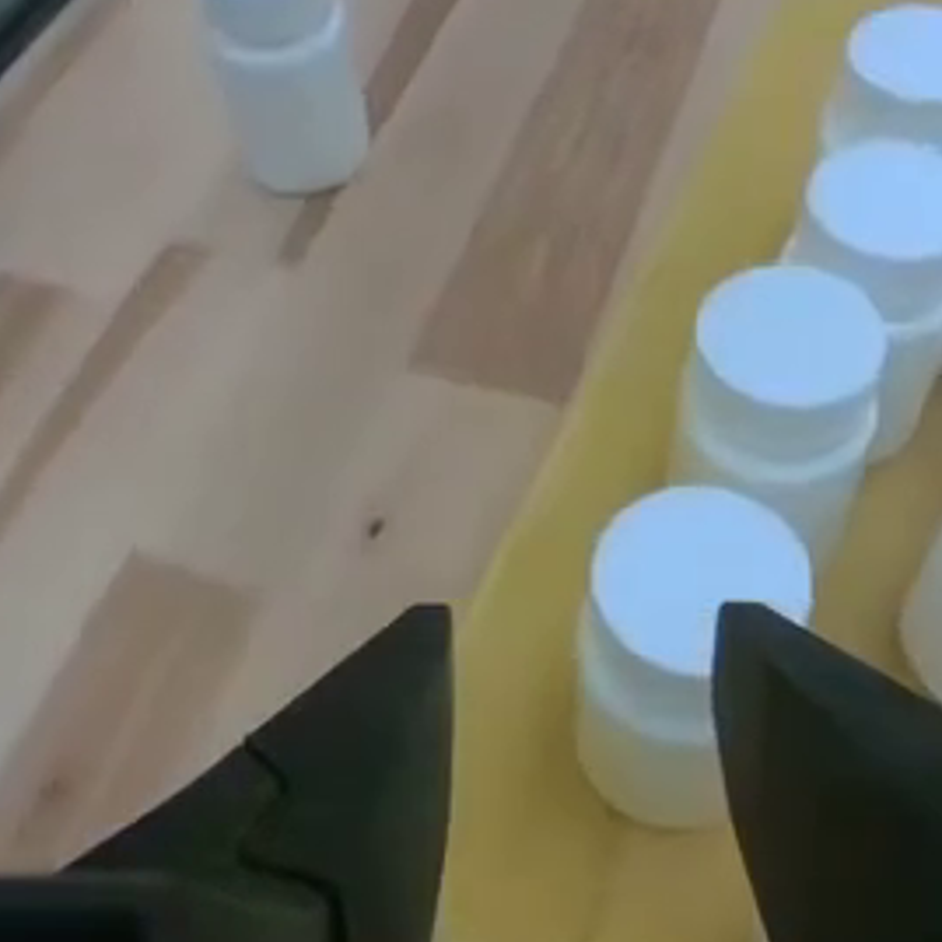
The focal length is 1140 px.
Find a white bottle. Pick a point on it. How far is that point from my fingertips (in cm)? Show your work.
Where the fingertips would meet: pixel (588, 646), depth ≈ 10.9 cm
White bottle: pixel (274, 8), depth ≈ 29.9 cm
Forward = object depth - fingertip depth = 29.9 - 10.9 = 19.0 cm
Right of the fingertips ≈ -6.4 cm
Down from the fingertips ≈ -13.5 cm
Straight-line distance = sqrt(forward^2 + right^2 + down^2) = sqrt(19.0^2 + (-6.4)^2 + (-13.5)^2) = 24.2 cm
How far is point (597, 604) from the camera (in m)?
0.184
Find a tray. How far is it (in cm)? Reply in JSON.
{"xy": [600, 905], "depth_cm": 22.4}
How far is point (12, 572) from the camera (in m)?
0.279
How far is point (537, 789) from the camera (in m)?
0.238
